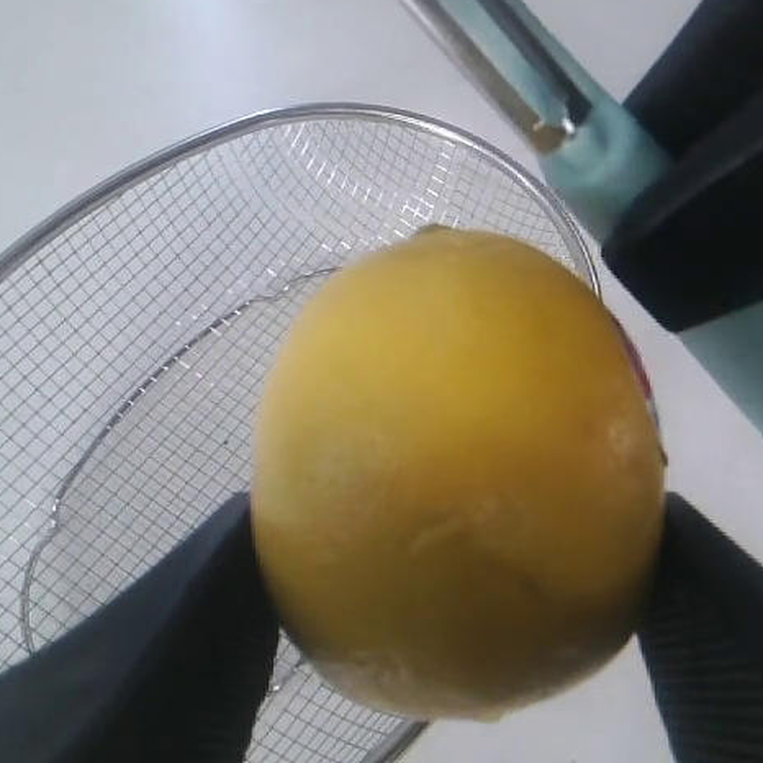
> I'm curious how wide the yellow lemon is.
Around 2.0 inches across.
> Let me know the depth of the yellow lemon.
Roughly 3.5 inches.
